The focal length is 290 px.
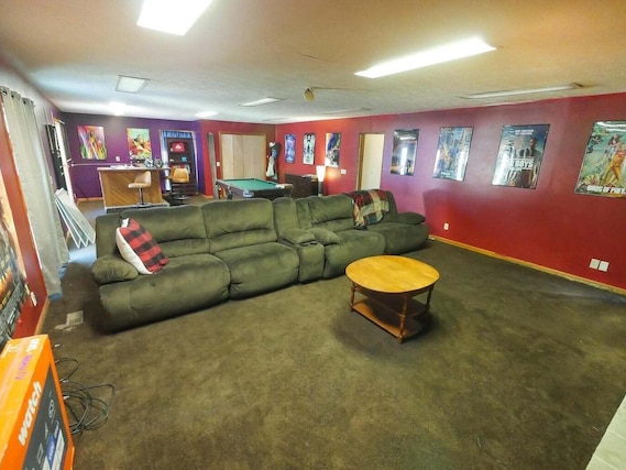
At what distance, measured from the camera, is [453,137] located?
496 cm

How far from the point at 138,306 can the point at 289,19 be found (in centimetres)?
240

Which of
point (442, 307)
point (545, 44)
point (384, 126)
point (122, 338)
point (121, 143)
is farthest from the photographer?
point (121, 143)

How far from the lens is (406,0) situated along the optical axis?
141 centimetres

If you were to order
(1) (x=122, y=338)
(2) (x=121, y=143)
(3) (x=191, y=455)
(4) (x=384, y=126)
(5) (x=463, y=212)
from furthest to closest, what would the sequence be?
(2) (x=121, y=143) > (4) (x=384, y=126) > (5) (x=463, y=212) > (1) (x=122, y=338) > (3) (x=191, y=455)

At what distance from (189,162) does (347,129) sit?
529 centimetres

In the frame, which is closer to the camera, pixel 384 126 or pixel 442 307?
pixel 442 307

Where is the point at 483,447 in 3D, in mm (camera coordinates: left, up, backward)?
(-935, -1167, -1628)

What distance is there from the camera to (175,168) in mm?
8381

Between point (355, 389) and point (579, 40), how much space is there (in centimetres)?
262

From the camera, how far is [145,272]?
2.60 m

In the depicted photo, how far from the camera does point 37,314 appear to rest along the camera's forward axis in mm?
2534

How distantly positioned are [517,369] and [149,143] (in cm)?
987

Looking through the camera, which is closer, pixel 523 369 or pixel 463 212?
pixel 523 369

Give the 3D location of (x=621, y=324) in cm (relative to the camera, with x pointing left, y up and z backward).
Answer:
(-299, -87, -289)

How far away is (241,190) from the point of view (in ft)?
21.1

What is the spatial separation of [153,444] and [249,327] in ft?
3.71

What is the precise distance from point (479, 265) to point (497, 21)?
335cm

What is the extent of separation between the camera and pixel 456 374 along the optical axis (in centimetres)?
215

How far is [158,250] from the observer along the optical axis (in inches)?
110

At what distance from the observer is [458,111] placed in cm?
487

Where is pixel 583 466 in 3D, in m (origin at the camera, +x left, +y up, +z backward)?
(-1.42, -1.21, -1.56)

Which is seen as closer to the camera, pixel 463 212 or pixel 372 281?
pixel 372 281
